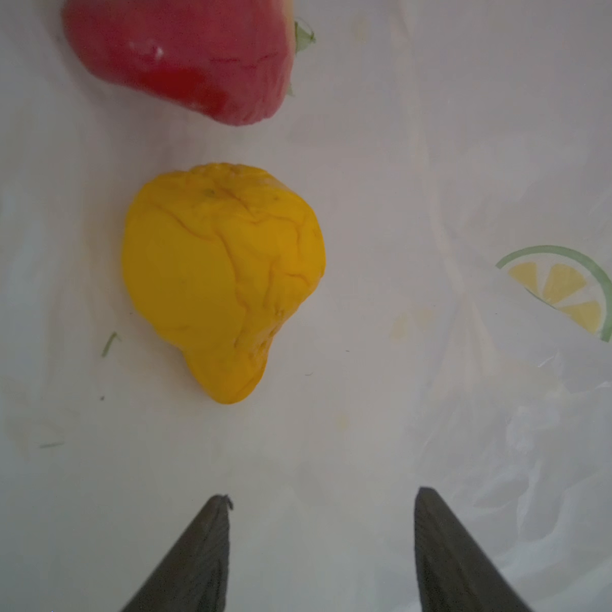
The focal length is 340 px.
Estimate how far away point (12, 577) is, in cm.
10.2
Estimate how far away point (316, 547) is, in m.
0.19
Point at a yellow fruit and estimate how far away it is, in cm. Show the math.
Position in the image: (223, 243)
Opposite edges: (127, 217), (289, 316)
Span in pixels = √((289 - 127)² + (316 - 217)²) = 190 px
Actual span ≈ 5.2 cm
Distance = focal length × actual span / span in pixels = 340 × 5.2 / 190 = 9.3 cm
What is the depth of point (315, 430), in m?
0.20
